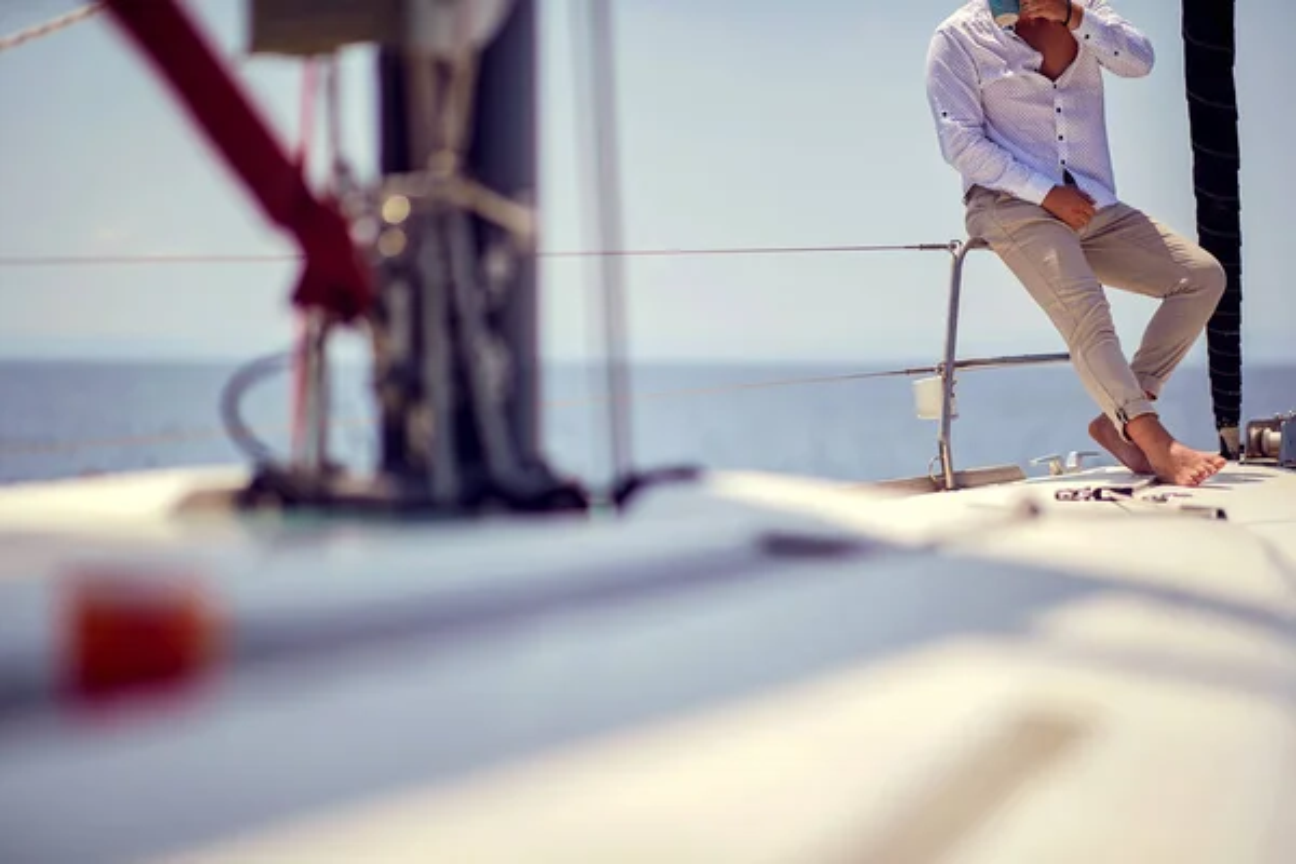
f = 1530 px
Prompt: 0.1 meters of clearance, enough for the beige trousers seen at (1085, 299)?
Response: no

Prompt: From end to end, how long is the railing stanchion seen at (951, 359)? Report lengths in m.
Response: around 0.62 meters

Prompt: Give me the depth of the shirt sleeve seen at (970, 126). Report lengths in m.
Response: around 3.53 meters

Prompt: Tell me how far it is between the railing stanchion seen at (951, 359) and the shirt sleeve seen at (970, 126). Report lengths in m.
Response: around 0.60 meters

